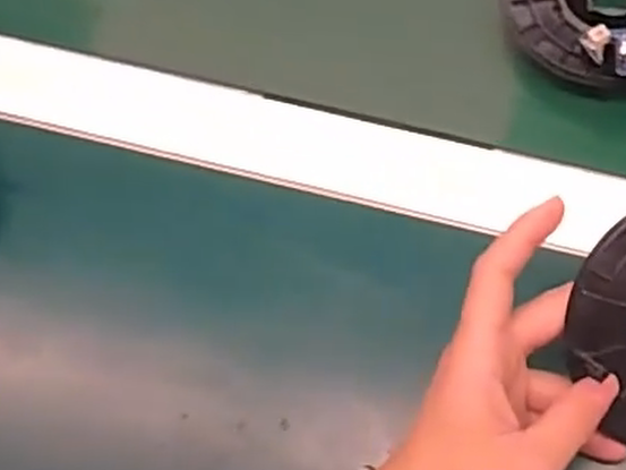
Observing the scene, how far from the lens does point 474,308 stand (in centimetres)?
30.4

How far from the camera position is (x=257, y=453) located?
0.375 meters

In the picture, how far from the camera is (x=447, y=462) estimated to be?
28.9cm

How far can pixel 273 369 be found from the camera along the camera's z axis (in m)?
0.390

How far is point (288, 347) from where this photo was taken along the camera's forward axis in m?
0.394

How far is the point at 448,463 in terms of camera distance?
0.289 m

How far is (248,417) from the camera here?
384 mm

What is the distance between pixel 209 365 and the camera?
40.2cm
